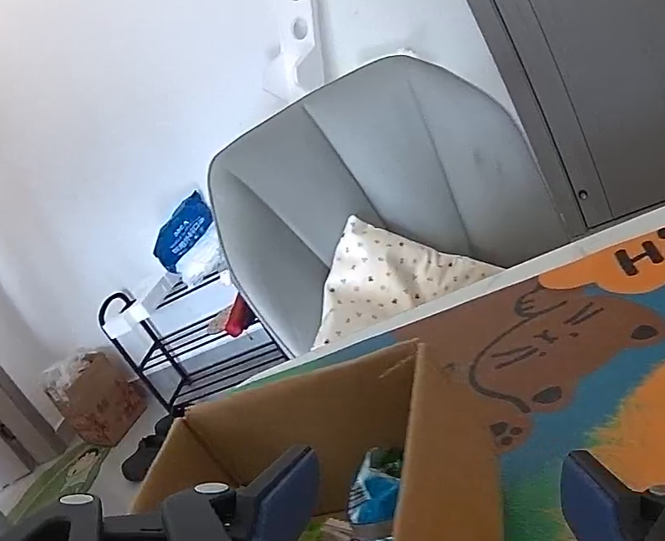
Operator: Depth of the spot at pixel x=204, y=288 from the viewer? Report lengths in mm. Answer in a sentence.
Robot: The spot at pixel x=204, y=288 has a depth from the camera of 2205mm.
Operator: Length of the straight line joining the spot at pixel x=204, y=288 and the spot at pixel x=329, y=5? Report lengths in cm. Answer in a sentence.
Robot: The distance from the spot at pixel x=204, y=288 to the spot at pixel x=329, y=5 is 106cm.
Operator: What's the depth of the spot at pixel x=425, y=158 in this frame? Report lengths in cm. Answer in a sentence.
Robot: The camera is separated from the spot at pixel x=425, y=158 by 92cm.
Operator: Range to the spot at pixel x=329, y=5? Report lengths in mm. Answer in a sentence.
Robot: In camera coordinates, the spot at pixel x=329, y=5 has a depth of 1756mm.
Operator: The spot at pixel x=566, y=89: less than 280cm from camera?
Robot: yep
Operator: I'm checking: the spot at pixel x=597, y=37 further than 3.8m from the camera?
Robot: nope
